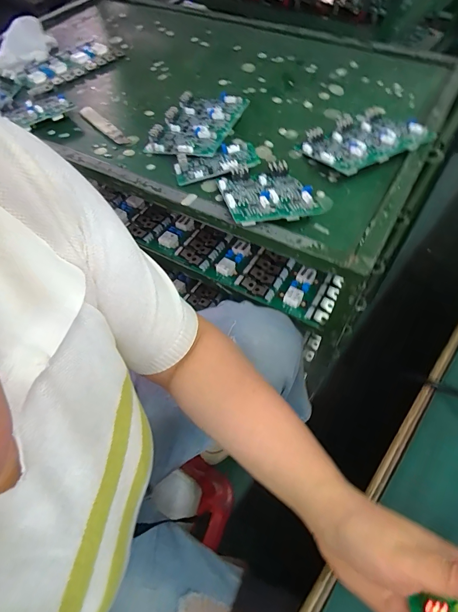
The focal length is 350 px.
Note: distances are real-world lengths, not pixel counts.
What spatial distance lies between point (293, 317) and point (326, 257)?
0.122 metres

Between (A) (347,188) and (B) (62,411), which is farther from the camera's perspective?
(A) (347,188)

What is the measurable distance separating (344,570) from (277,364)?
193 millimetres

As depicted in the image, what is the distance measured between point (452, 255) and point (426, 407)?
1320mm

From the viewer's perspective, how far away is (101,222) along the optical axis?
239mm

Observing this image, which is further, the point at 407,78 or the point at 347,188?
the point at 407,78

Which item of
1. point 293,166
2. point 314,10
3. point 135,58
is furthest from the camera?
point 314,10

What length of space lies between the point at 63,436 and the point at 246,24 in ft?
2.788

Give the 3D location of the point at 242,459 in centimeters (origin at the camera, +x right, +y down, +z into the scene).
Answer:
(1.3, 14.1, 32.3)

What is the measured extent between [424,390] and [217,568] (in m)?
0.347

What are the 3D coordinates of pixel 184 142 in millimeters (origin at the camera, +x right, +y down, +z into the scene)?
(-61, -222, 474)

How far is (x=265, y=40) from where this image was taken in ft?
2.258

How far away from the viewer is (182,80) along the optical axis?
0.600 m

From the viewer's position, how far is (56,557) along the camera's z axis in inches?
8.49

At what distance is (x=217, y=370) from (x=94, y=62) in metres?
0.636

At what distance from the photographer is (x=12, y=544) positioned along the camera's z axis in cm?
19.3

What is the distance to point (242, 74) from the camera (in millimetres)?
603

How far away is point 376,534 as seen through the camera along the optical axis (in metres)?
0.234

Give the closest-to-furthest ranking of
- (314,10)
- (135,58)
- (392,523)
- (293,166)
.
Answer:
(392,523) < (293,166) < (135,58) < (314,10)

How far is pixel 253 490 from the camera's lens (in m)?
1.102

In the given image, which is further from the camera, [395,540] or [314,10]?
[314,10]

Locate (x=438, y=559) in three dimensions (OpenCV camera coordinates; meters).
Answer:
(0.126, 0.152, 0.210)

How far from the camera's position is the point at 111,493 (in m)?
0.262
